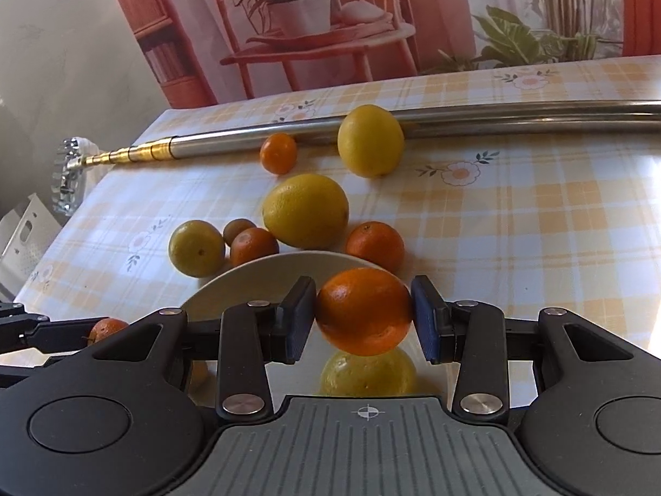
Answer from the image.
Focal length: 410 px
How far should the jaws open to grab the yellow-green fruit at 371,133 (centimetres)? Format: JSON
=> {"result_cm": 5.5}
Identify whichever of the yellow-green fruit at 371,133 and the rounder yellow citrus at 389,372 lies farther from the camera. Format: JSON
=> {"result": "yellow-green fruit"}
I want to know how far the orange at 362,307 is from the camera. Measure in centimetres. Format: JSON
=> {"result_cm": 12.2}
